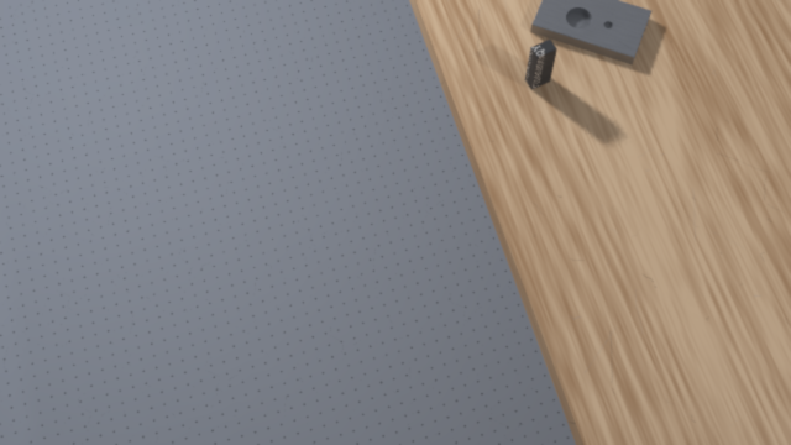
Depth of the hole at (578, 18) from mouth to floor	0.8 cm
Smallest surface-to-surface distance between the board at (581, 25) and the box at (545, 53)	4.0 cm
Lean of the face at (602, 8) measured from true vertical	90 deg
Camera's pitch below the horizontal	64 deg
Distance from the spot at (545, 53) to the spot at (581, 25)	9.5 cm
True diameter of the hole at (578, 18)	2.5 cm
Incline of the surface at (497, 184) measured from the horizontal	0 deg
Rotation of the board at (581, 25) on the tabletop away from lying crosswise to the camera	22 deg
